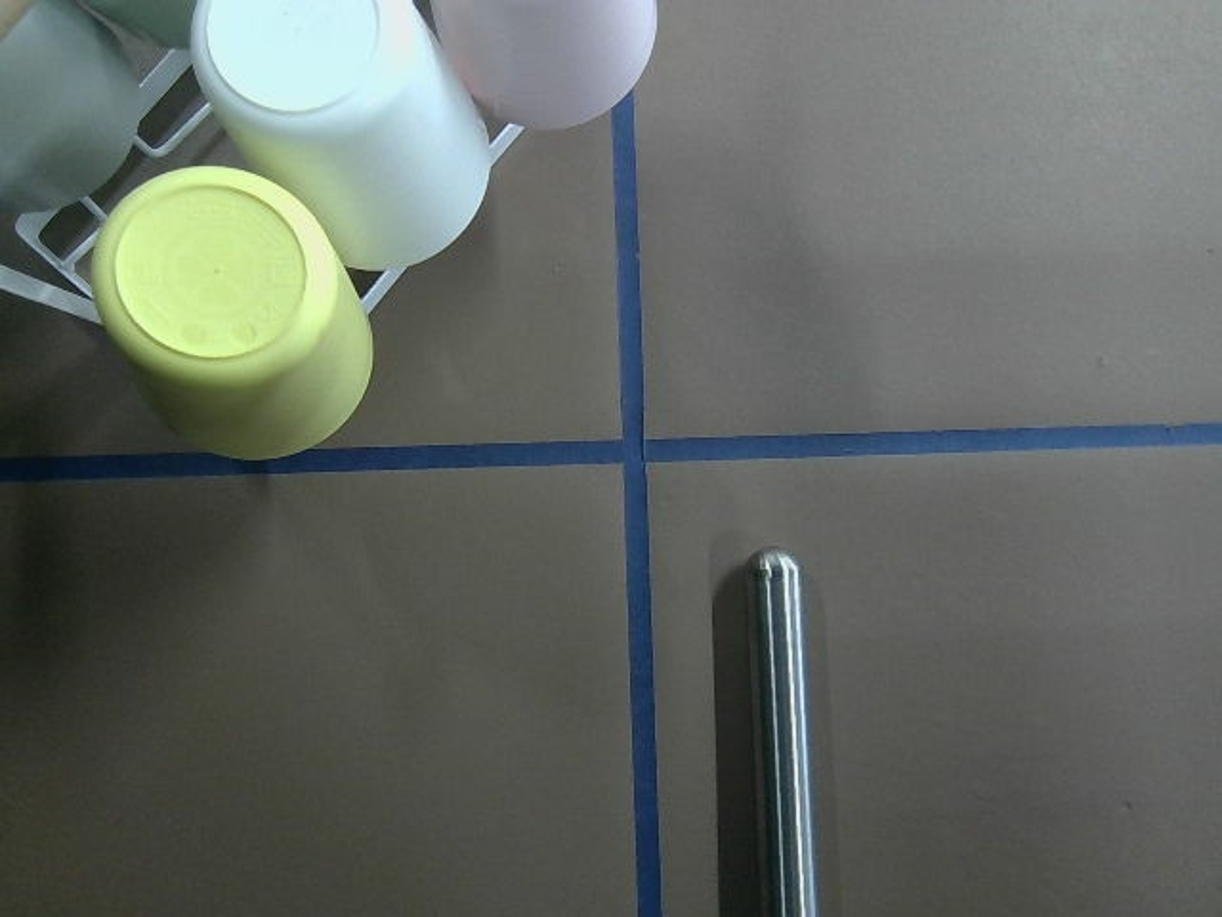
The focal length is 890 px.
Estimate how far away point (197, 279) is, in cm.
21.8
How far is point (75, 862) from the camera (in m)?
0.359
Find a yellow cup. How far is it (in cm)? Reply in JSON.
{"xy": [226, 297], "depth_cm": 21.9}
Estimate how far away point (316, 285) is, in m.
0.224
